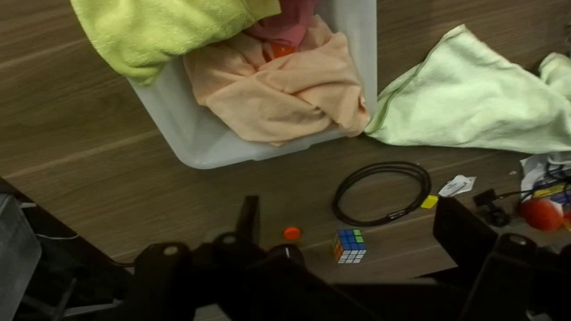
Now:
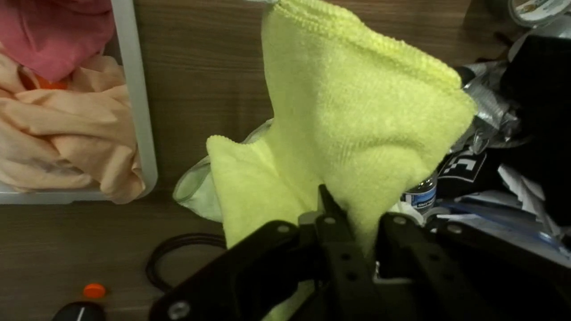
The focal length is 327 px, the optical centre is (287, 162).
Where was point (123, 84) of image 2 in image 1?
[334, 34]
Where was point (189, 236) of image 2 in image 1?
[368, 168]
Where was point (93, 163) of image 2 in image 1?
[333, 105]
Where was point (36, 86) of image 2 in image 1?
[271, 57]
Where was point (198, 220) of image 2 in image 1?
[377, 151]
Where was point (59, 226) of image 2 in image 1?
[266, 182]
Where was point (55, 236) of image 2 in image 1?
[262, 191]
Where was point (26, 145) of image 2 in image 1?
[290, 102]
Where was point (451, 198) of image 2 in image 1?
out of view
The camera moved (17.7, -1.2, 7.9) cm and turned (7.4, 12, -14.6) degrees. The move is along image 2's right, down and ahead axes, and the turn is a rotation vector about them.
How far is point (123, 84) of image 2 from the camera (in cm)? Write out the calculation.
In image 1: (334, 34)
Lens distortion: small
With the camera's turn undone = (334, 34) rotated by (-7.4, -12, 14.6) degrees = (289, 88)
Disparity in x = 289 - 123 = 166 px
Pixels from centre = 289 - 287 = 2 px
Depth = (focal length * move right - pixels from centre * move ahead) / disparity = (327 * 17.7 - 2 * 7.9) / 166 = (5787.9 - 15.8) / 166 = 5772.1 / 166 = 34.8 cm
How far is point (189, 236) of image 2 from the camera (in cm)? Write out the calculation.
In image 1: (368, 168)
Lens distortion: small
With the camera's turn undone = (368, 168) rotated by (-7.4, -12, 14.6) degrees = (290, 221)
Disparity in x = 290 - 189 = 101 px
Pixels from centre = 290 - 287 = 3 px
Depth = (focal length * move right - pixels from centre * move ahead) / disparity = (327 * 17.7 - 3 * 7.9) / 101 = (5787.9 - 23.7) / 101 = 5764.2 / 101 = 57.1 cm
